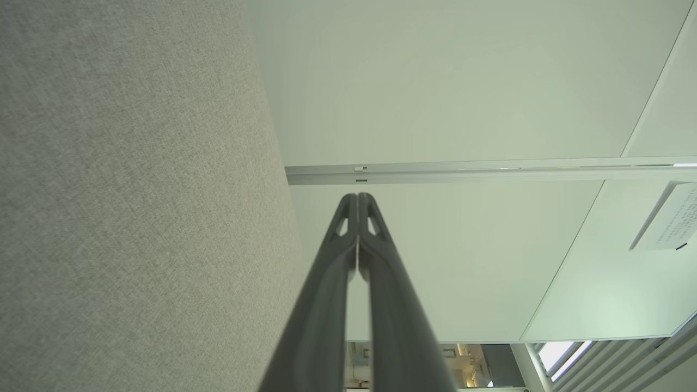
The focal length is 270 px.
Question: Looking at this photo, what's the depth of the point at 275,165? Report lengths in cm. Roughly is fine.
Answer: 42 cm

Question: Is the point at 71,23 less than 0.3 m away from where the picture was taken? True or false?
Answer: true

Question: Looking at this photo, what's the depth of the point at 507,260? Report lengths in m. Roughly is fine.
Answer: 0.89 m

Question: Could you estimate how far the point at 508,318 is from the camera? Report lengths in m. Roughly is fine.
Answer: 1.05 m

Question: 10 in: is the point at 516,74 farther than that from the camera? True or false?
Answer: true

